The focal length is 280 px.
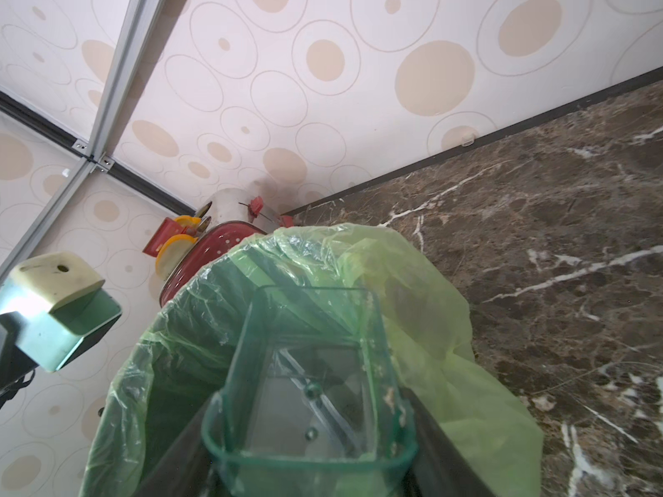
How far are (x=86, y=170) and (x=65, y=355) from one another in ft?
2.21

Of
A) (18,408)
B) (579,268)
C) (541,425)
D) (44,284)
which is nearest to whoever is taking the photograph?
(44,284)

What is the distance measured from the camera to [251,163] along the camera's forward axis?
2.099ft

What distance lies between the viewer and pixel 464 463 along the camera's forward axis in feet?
0.22

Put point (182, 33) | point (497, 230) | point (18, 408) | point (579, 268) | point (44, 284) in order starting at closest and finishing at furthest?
point (44, 284) → point (579, 268) → point (497, 230) → point (182, 33) → point (18, 408)

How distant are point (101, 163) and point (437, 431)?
939mm

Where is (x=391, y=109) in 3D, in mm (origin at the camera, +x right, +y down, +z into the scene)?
(96, -210, 460)

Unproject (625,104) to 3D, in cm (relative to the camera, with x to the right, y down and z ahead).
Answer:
(31.8, -14.7, 32.6)

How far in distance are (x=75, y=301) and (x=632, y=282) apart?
492 millimetres

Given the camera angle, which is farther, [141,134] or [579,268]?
[141,134]

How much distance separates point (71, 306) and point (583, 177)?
52.4 cm

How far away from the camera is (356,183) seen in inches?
24.39

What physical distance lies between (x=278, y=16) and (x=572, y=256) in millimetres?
441

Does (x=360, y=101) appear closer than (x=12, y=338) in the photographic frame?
No

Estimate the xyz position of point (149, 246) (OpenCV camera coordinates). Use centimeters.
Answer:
(-33.6, -0.3, 49.1)

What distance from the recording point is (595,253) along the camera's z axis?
284mm

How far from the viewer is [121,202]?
75.5 centimetres

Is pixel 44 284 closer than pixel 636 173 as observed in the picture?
Yes

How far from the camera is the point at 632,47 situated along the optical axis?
0.33 metres

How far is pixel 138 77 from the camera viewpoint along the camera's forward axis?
1.610 feet

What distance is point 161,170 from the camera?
2.396ft

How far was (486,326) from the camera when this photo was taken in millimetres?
314

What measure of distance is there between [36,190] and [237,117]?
0.55 m
